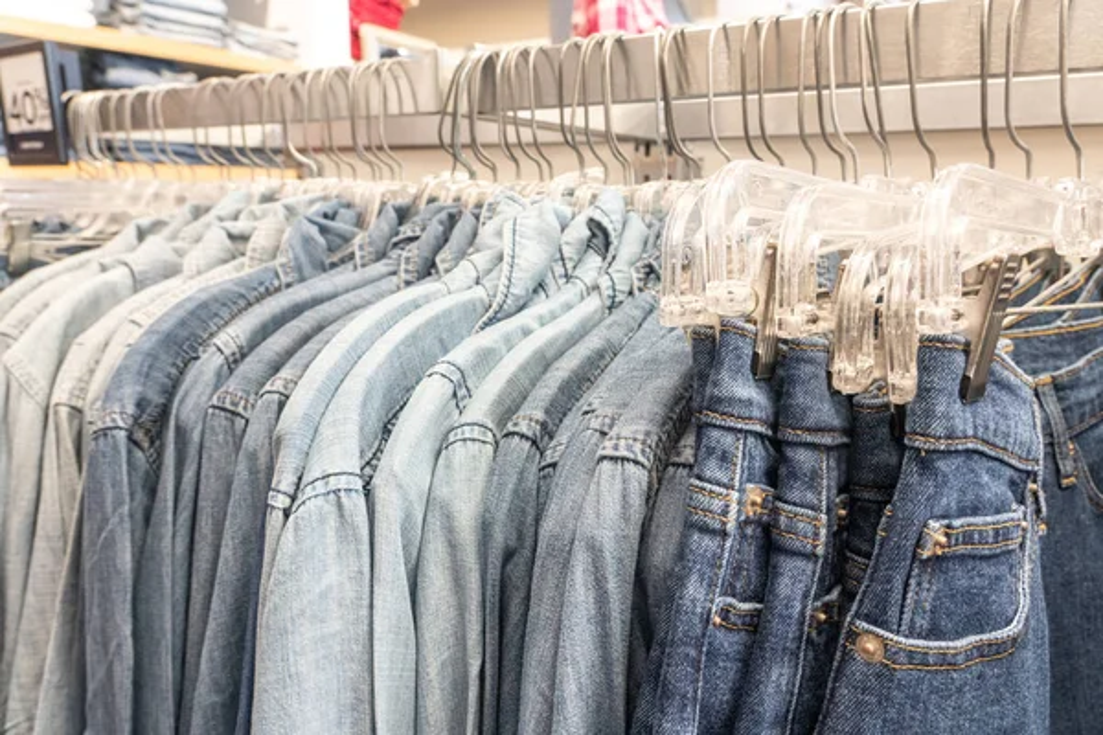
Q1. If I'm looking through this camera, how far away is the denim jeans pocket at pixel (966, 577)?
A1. 55.2 cm

